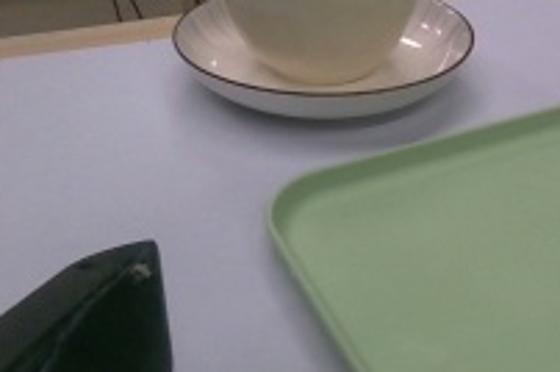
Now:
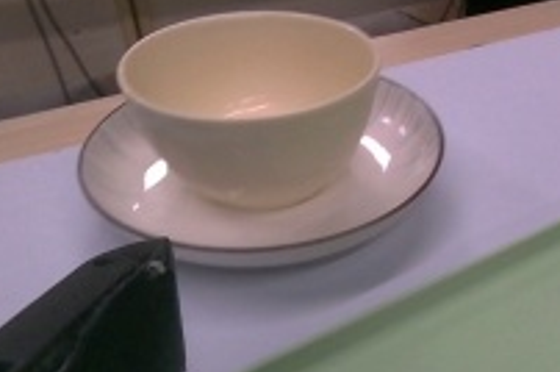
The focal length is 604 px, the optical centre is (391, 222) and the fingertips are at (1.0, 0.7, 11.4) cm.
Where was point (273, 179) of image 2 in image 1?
[329, 51]
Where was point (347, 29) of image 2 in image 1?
out of view
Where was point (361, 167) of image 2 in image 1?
[401, 59]
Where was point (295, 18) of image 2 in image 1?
out of view
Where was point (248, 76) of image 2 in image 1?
out of view
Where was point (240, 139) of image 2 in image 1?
[308, 6]
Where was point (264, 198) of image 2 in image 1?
[320, 72]
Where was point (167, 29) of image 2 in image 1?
out of view
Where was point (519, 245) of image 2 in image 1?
[530, 115]
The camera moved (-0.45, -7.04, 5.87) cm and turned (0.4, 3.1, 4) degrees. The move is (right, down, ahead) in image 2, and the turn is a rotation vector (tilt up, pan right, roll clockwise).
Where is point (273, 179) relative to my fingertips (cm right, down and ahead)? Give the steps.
Match in image 1: (329, 51)
Lens distortion: small
Without the rotation = (329, 51) rotated by (-0.4, -3.1, -4) degrees = (284, 60)
Parallax in y = 60 - 179 = -119 px
Pixels from centre = 60 - 222 = -162 px
Depth = (focal length × move down - pixels from centre × move ahead) / parallax = (604 × (-7.04) - (-162) × 5.87) / (-119) = (-4252.16 - (-950.94)) / (-119) = -3301.22 / (-119) = 27.7 cm
Right of the camera = (x - centre x) × depth / focal length = (273 - 391) × 27.7 / 604 = -5.4 cm
Down from the camera = (y - centre y) × depth / focal length = (179 - 222) × 27.7 / 604 = -2.0 cm
Offset = (right, down, depth) - fingertips = (-5.4, -2.0, 27.7) - (1.0, 0.7, 11.4) = (-6.4, -2.7, 16.3) cm
Between the fingers? no
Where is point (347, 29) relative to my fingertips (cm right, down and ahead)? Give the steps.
Match in image 1: out of view, so can't triangulate
Depth ≈ 31.9 cm
Right of the camera = (x - centre x) × depth / focal length = (347 - 391) × 31.9 / 604 = -2.3 cm
Down from the camera = (y - centre y) × depth / focal length = (29 - 222) × 31.9 / 604 = -10.2 cm
Offset = (right, down, depth) - fingertips = (-2.3, -10.2, 31.9) - (1.0, 0.7, 11.4) = (-3.3, -10.9, 20.5) cm
Between the fingers? no
